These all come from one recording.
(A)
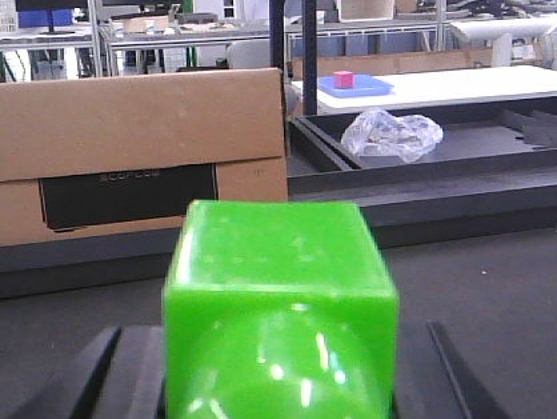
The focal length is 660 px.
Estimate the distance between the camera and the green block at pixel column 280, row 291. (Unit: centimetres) About 8.7 cm
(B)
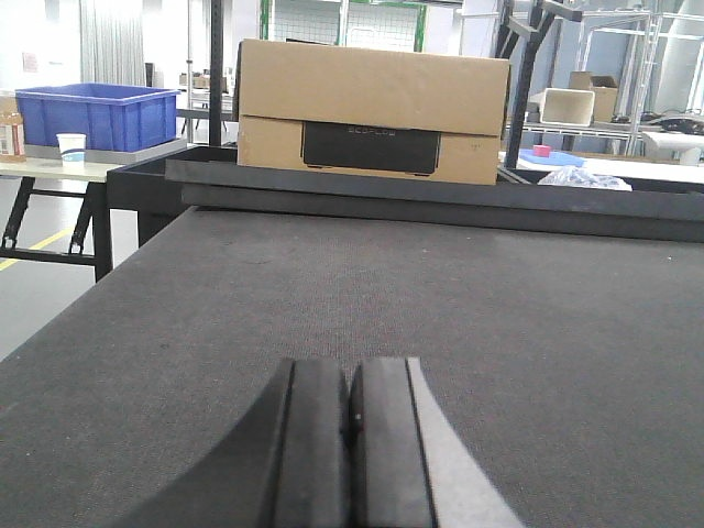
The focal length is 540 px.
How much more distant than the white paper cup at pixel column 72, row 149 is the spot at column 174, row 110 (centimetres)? About 36.2 cm
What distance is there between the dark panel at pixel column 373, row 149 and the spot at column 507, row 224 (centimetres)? About 26.6 cm
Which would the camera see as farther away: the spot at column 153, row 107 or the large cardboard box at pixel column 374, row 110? The spot at column 153, row 107
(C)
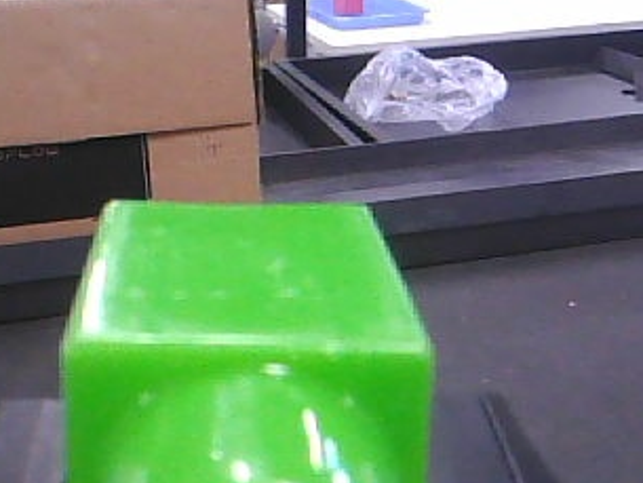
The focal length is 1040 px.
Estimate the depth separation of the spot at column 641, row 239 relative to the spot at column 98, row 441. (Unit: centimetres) About 99.6 cm
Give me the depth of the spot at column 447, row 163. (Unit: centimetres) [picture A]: About 128.6 cm
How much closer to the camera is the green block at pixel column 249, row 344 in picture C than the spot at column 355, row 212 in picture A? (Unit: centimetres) 2.7 cm
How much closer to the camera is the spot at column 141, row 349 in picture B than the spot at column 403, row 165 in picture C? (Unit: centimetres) 79.5 cm
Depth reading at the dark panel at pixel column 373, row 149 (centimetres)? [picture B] About 92.2 cm
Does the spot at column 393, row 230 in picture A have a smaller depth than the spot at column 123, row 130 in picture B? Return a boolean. True
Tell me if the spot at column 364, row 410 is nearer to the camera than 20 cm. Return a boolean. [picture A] True
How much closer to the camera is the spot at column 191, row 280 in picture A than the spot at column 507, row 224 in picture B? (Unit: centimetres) 84.8 cm
